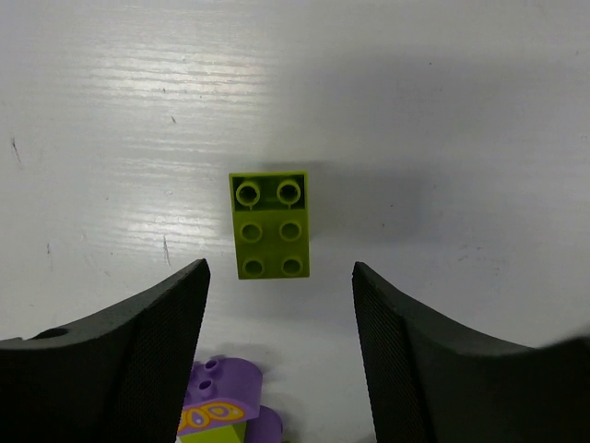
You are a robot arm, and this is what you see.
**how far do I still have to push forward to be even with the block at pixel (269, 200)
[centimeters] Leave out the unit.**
2.1

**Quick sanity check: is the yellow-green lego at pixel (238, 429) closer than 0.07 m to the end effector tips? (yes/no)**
No.

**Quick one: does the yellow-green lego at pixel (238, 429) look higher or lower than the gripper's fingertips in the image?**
Lower.

